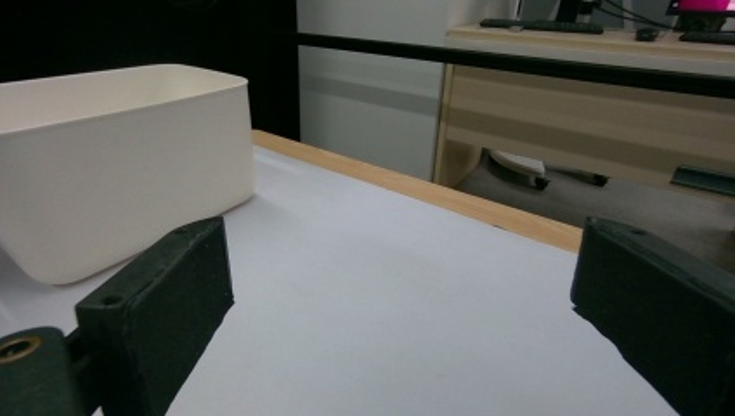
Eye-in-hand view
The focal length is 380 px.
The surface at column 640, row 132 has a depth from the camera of 45.9 in.
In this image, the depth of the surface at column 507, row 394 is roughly 10.0 in.
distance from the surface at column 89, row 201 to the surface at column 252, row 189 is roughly 7.1 in
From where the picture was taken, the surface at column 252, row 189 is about 18.6 in away.
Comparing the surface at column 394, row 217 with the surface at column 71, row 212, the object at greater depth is the surface at column 394, row 217.
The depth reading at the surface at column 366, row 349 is 11.3 in.
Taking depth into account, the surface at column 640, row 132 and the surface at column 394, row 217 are 43.8 in apart.
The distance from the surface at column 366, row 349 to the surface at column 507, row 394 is 4.0 in.
